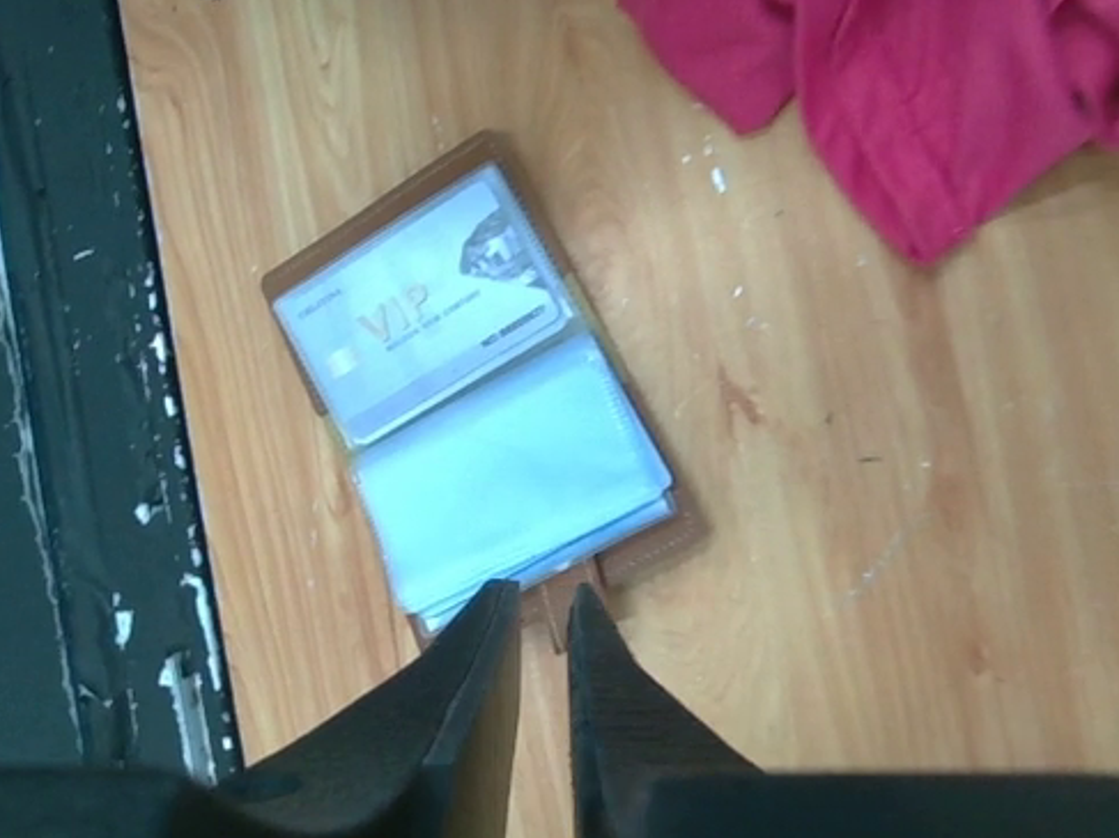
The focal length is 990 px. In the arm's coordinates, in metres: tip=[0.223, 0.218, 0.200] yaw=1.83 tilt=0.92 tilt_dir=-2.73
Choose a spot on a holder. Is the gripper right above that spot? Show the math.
Holder: at (479, 414)
Where the gripper would land: (667, 556)
Error right in the image ≈ -0.063 m
Error up in the image ≈ 0.048 m
Image right, in the arm's axes = (cos(yaw), sin(yaw)) = (cos(1.83), sin(1.83)) = (-0.256, 0.967)
Image up, in the arm's axes = (-sin(yaw), cos(yaw)) = (-0.967, -0.256)
Move = error right × image right + error up × image up = -0.063 × (-0.256, 0.967) + 0.048 × (-0.967, -0.256) = (-0.030, -0.073) m
Goal = tip + move = (0.223, 0.218) + (-0.030, -0.073) = (0.193, 0.145) m
Length of the move = √((-0.030)² + (-0.073)²) = 0.079 m
Lined up (within 0.02 m)? 0.079 ≥ 0.02, so no
